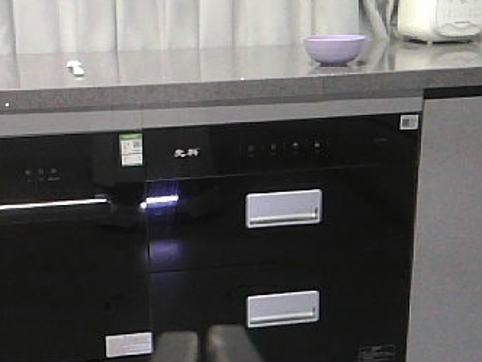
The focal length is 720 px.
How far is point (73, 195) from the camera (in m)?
1.43
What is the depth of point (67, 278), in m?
1.47
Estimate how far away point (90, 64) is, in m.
1.66
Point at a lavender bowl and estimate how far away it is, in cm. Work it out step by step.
Position in the image: (327, 48)
Opposite edges: (307, 50), (360, 50)
Span in the image = 360 - 307 = 53 px
Physical span ≈ 11.2 cm
Distance = focal length × physical span / span in the image = 720 × 11.2 / 53 = 152.2 cm
